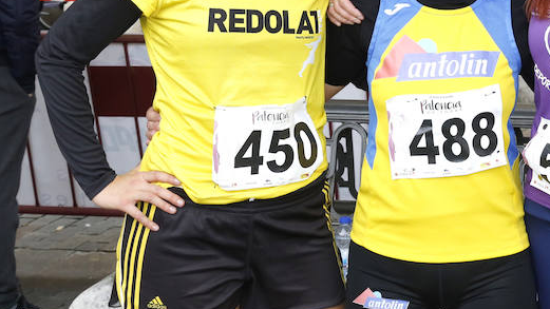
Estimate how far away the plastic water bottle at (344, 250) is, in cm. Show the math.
Endpoints: (349, 215), (346, 277)
Physical size ~ 21.4 cm
Apparent size = sqrt((349 - 346)**2 + (277 - 215)**2) = 62 px
Focal length ~ 1040 px
Depth = focal length * physical size / apparent size = 1040 * 21.4 / 62 = 359.0 cm
